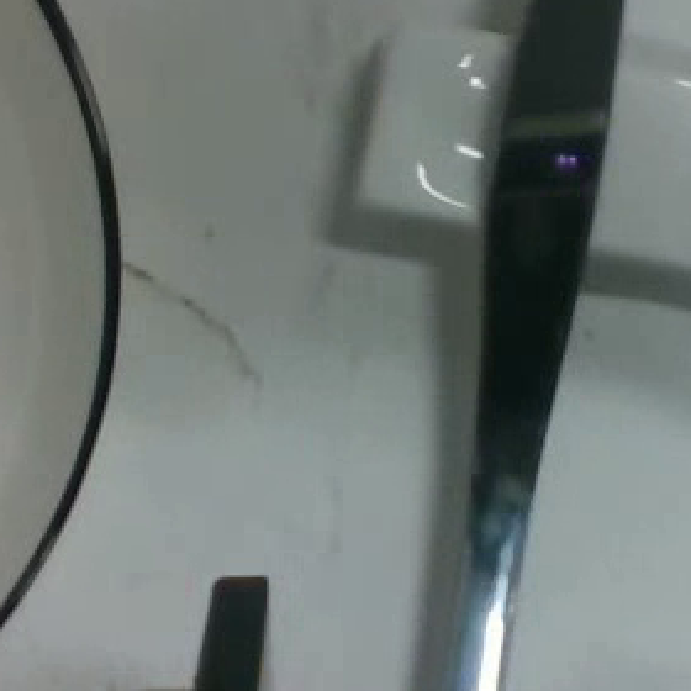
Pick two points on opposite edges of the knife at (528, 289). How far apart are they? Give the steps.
Actual size: about 1.5 cm
Endpoints: (484, 282), (577, 297)
Size in the image = sqrt((577 - 484)^2 + (297 - 282)^2) = 94 px
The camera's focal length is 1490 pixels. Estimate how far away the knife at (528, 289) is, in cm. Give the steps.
Distance from the camera = focal length * actual size / size in the image = 1490 * 1.5 / 94 = 23.8 cm
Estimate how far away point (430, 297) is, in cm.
25.0
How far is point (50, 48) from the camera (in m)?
0.240
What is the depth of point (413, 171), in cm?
24.1
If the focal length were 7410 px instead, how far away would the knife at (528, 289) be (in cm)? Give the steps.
Distance from the camera = focal length * actual size / size in the image = 7410 * 1.5 / 94 = 118.2 cm
